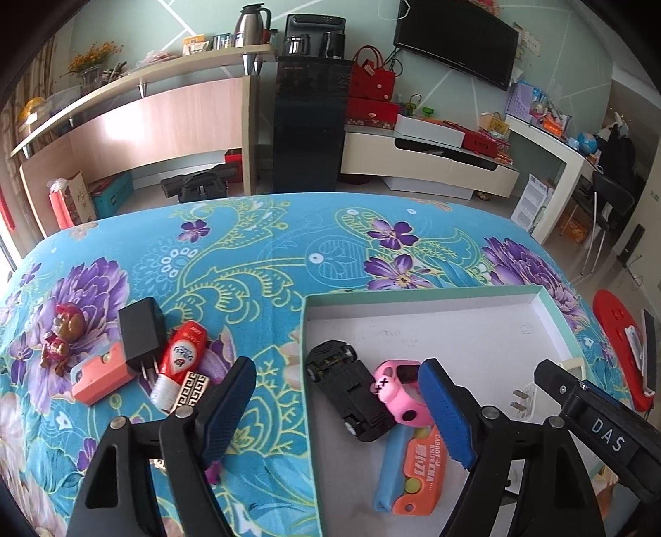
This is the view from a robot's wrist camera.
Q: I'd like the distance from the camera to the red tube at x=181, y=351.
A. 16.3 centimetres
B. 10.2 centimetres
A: A. 16.3 centimetres
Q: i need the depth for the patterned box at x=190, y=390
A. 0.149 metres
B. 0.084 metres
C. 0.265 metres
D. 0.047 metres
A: A. 0.149 metres
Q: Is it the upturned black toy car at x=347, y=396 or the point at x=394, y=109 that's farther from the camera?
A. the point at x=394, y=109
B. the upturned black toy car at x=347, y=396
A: A. the point at x=394, y=109
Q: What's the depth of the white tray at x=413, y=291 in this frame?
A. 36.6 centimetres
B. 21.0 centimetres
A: B. 21.0 centimetres
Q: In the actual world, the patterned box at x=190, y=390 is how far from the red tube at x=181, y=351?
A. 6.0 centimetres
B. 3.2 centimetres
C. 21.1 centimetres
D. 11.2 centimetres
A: B. 3.2 centimetres
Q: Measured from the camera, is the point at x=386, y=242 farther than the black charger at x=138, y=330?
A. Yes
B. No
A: A. Yes
